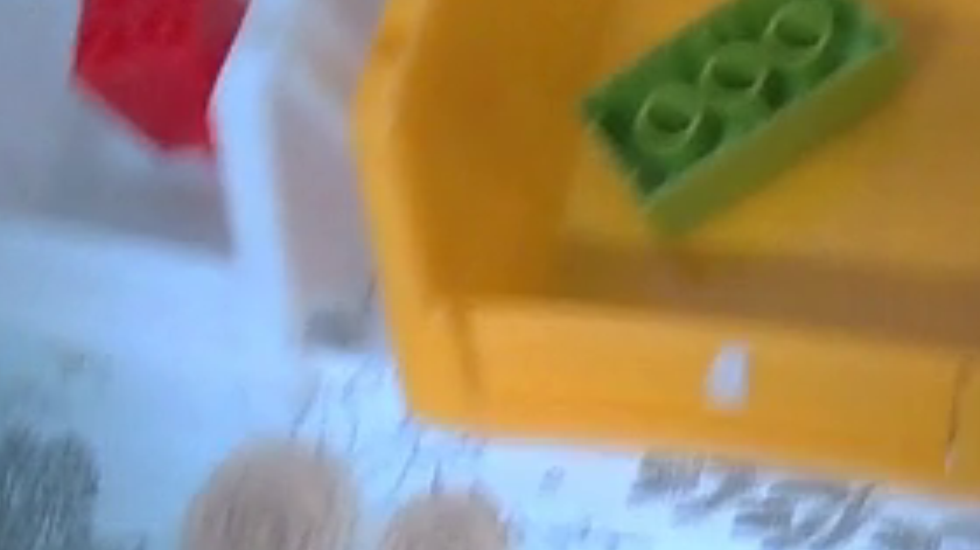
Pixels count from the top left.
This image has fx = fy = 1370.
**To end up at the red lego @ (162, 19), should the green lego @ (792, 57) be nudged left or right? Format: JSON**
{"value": "left"}

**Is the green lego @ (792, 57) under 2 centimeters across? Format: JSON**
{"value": false}

